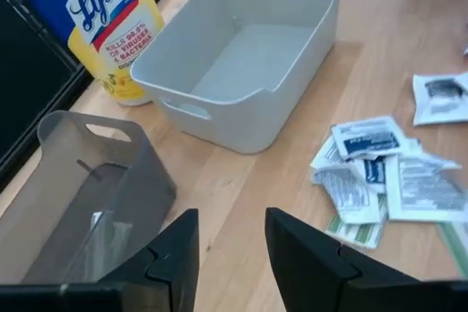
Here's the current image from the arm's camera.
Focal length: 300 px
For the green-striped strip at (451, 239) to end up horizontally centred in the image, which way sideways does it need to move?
left
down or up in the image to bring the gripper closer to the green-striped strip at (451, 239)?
down
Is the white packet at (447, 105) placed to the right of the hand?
yes
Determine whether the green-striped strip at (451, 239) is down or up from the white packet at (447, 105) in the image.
down
